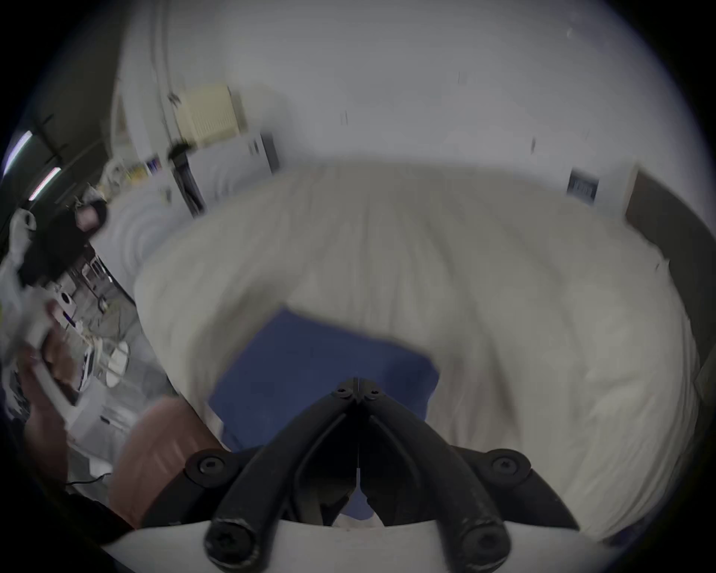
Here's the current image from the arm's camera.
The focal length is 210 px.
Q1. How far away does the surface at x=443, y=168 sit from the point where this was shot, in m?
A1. 0.539 m or so.

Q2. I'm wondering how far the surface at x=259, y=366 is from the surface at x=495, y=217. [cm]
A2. Estimated: 47.0 cm.

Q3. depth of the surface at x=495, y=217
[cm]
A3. It's roughly 34.3 cm from the lens.

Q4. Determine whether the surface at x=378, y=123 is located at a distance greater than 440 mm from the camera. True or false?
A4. true

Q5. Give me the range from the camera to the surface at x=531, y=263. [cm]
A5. The camera is 25.9 cm from the surface at x=531, y=263.

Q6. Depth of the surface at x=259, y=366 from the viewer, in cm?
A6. Estimated at 23.7 cm.

